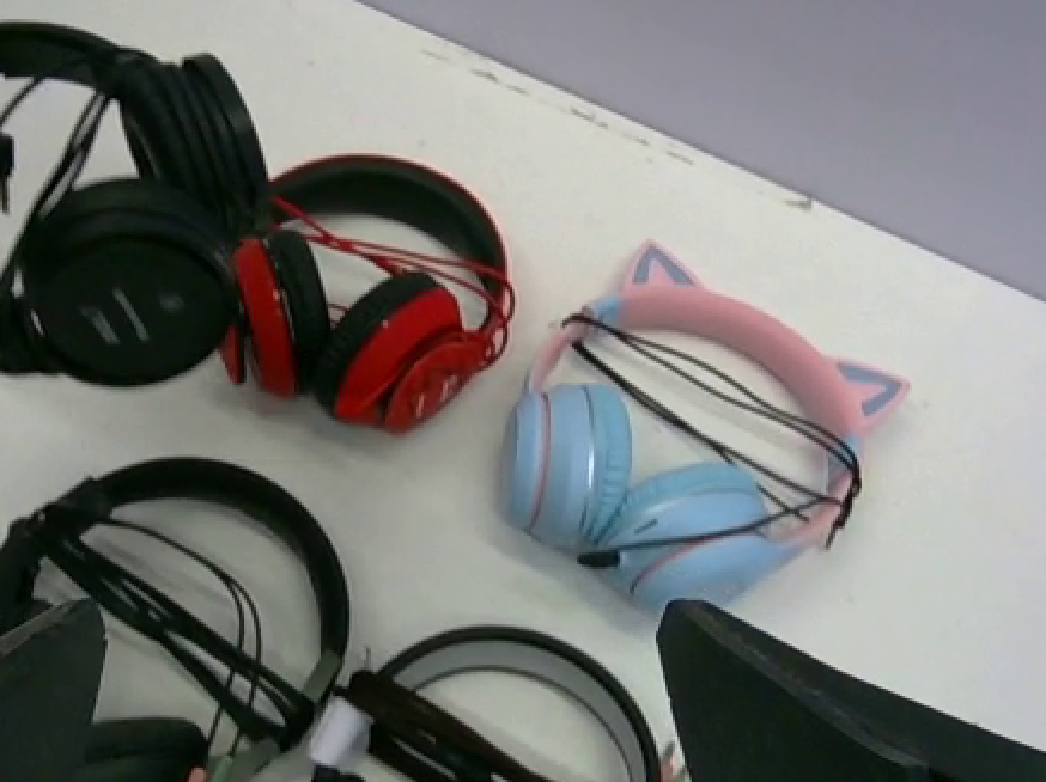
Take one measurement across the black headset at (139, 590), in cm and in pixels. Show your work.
Real size ≈ 17.3 cm
Edges: (8, 538), (339, 671)
Apparent size = sqrt((339 - 8)^2 + (671 - 538)^2) = 357 px
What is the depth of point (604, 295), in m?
0.536
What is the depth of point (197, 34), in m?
0.665
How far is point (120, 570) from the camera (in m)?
0.442
